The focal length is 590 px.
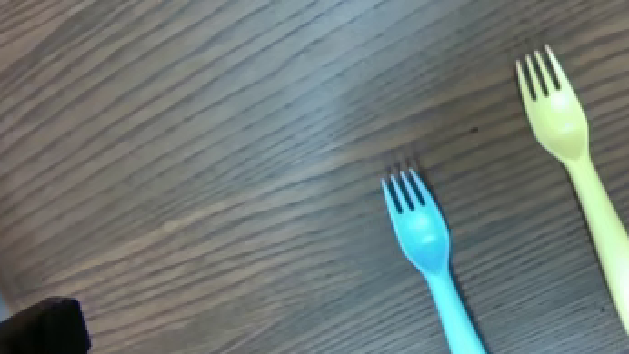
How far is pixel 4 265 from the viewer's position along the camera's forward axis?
0.346 metres

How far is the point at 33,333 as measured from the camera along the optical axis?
88mm

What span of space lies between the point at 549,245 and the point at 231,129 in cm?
17.3

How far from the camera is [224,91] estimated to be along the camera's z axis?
11.95 inches

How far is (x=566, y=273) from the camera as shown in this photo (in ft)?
0.981

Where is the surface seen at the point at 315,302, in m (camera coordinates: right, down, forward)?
(0.002, 0.066, 0.323)

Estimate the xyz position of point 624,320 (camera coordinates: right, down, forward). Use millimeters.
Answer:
(156, 72, 292)

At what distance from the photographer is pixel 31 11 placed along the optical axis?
30.9 centimetres

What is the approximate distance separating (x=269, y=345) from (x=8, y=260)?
15.3cm

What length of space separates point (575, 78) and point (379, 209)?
0.385 feet

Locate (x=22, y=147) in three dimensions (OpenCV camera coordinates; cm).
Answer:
(-15.6, -1.6, 32.7)

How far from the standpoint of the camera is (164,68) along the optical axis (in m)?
0.305

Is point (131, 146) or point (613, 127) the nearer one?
point (613, 127)

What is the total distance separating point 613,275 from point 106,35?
283 mm

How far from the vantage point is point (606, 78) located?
274 mm

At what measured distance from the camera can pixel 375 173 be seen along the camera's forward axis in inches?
11.88

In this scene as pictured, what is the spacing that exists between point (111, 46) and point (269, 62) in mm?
83

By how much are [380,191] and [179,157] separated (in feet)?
0.351

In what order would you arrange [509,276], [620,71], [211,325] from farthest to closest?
[211,325] > [509,276] > [620,71]

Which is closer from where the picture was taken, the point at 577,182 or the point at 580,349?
the point at 577,182

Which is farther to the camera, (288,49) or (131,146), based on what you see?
(131,146)

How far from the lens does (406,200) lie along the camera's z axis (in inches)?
11.84

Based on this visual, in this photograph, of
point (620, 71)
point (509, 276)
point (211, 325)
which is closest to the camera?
point (620, 71)
